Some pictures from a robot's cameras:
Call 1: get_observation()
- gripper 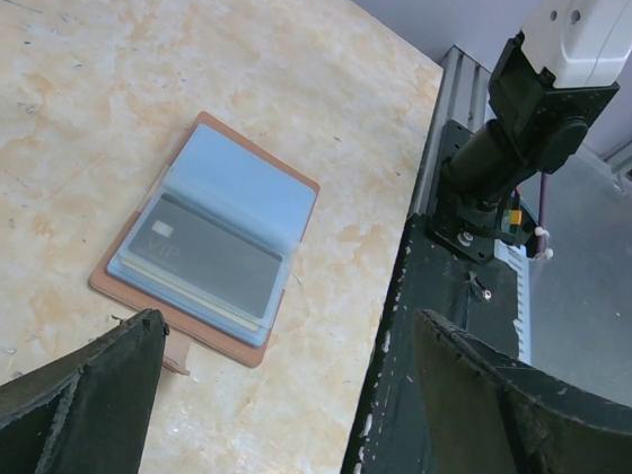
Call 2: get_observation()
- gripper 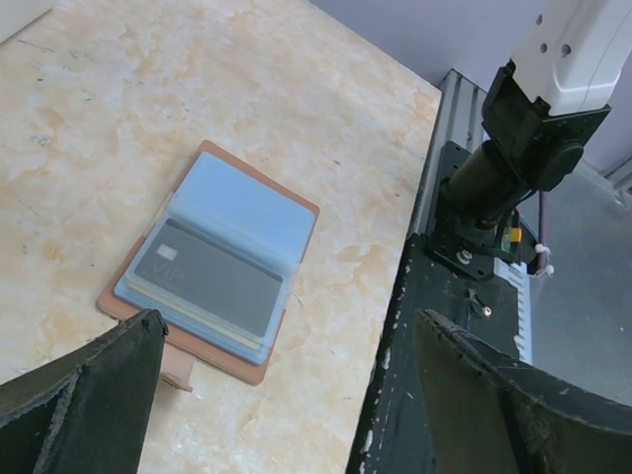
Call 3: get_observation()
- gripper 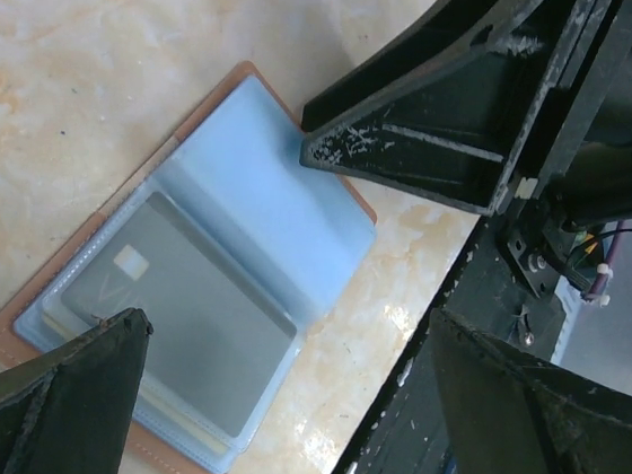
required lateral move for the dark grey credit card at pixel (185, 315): left
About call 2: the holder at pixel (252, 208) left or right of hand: left
